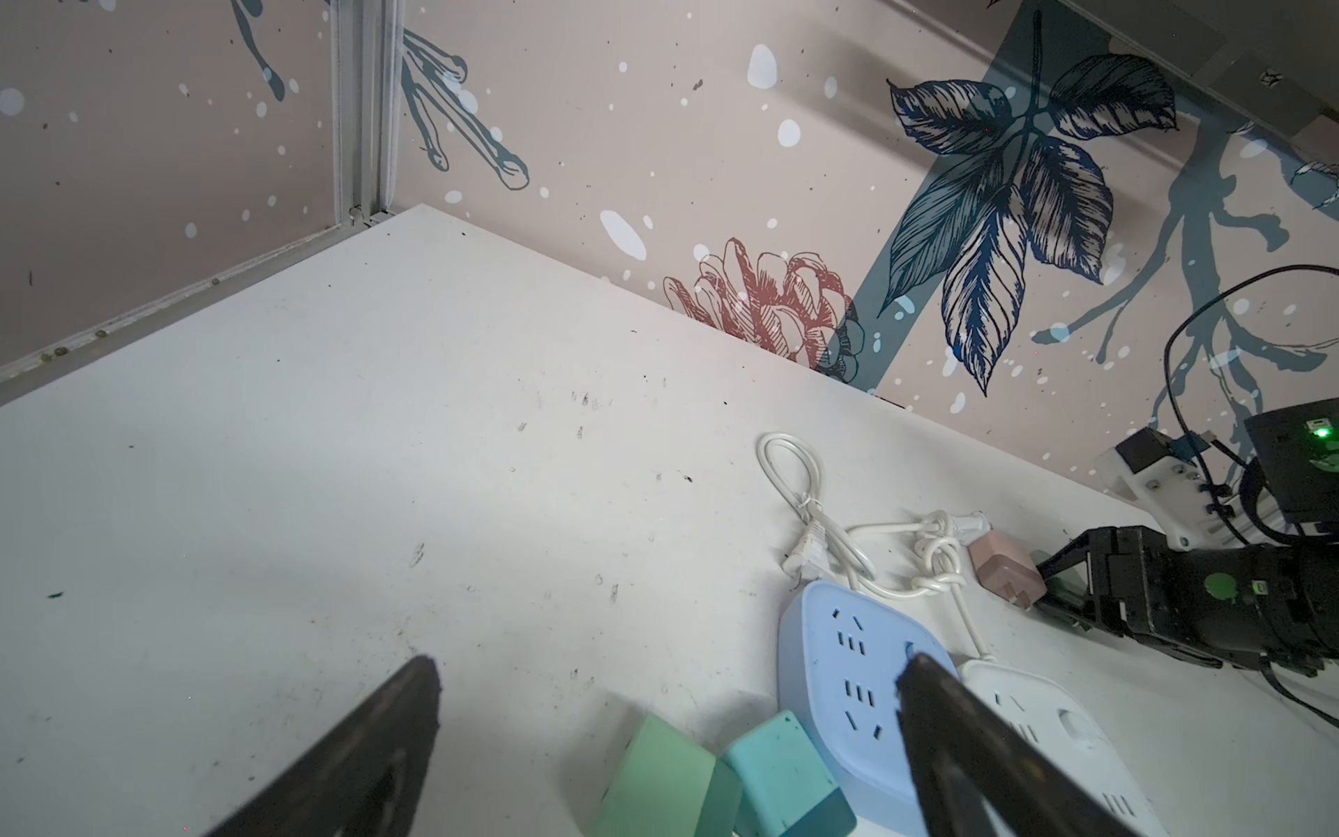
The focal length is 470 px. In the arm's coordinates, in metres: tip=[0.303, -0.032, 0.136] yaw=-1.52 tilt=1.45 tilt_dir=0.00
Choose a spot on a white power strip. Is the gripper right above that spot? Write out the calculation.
White power strip: pixel (1043, 713)
Going straight down, the gripper lands: below the picture
Error right in the picture ≈ 0.266 m
Error up in the picture ≈ 0.076 m
Picture right, in the arm's axes = (cos(yaw), sin(yaw)) = (cos(-1.52), sin(-1.52)) = (0.051, -0.999)
Picture up, in the arm's axes = (-sin(yaw), cos(yaw)) = (0.999, 0.051)
Move = error right × picture right + error up × picture up = 0.266 × (0.051, -0.999) + 0.076 × (0.999, 0.051) = (0.089, -0.262) m
New position = tip + move = (0.303, -0.032) + (0.089, -0.262) = (0.392, -0.294) m
Distance to move = √(0.089² + (-0.262)²) = 0.277 m
Lined up (within 0.02 m)? 0.277 ≥ 0.02, so no
